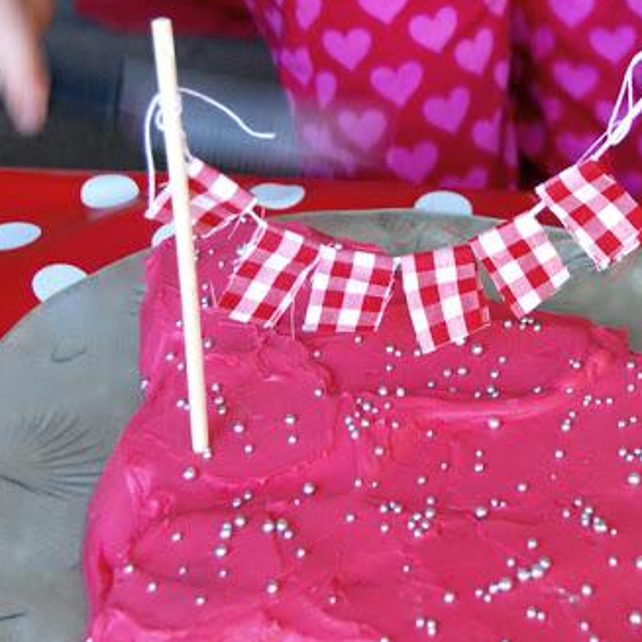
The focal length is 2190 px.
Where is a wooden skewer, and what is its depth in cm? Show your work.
Pixel: (183, 234)
Edge pixels: (163, 18), (203, 450)
Size in the image = sqrt((203 - 163)^2 + (450 - 18)^2) = 434 px
Physical size ≈ 15.9 cm
Depth = focal length * physical size / size in the image = 2190 * 15.9 / 434 = 80.2 cm
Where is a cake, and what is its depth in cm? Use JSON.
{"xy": [432, 540], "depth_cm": 79.4}
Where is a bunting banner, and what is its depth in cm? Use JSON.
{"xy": [428, 271], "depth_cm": 87.8}
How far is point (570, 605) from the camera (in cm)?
77.0
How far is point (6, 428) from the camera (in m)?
0.873
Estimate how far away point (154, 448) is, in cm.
82.8
